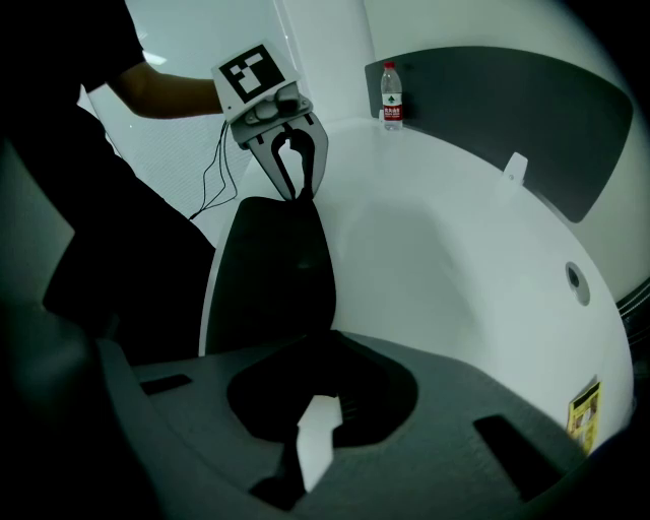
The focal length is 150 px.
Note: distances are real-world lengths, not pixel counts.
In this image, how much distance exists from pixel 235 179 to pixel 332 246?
41.64 inches

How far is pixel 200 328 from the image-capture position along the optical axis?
5.72 inches

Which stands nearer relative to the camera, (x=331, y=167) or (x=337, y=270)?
(x=337, y=270)

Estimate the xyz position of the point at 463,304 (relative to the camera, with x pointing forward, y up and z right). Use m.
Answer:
(0.102, -0.040, 0.117)

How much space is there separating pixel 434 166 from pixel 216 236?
1.449 meters

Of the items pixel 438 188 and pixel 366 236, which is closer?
pixel 366 236

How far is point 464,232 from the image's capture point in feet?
0.459

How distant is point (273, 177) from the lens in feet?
0.577

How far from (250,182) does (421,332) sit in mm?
468

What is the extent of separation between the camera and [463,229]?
0.468 ft

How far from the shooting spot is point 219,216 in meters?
1.019

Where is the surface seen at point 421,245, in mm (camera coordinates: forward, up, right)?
(145, 13, 100)

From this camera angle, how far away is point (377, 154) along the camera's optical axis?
297 millimetres

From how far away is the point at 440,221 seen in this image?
0.156 meters

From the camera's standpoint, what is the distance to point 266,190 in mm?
306

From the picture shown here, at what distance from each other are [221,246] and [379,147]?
1.346 feet

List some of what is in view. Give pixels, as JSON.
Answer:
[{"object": "mat", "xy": [274, 274]}, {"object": "grey panel", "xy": [508, 102]}, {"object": "water bottle", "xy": [393, 96]}]

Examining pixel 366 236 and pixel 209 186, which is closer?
pixel 366 236
